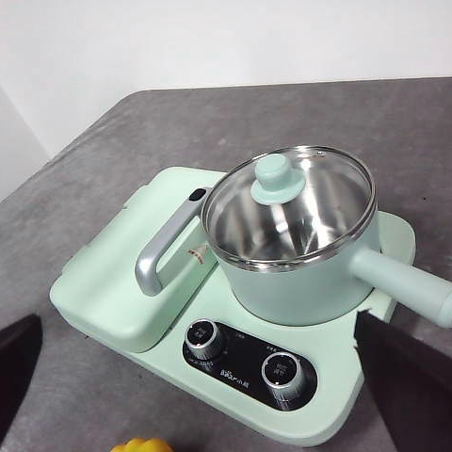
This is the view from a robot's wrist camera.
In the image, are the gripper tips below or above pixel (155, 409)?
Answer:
above
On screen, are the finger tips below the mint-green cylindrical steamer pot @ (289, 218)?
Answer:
yes
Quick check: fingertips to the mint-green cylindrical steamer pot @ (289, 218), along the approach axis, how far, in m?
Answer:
0.251
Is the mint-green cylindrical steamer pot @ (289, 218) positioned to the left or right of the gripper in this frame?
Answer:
right
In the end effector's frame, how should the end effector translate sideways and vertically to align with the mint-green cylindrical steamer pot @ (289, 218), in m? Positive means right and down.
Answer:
(0.082, 0.060)
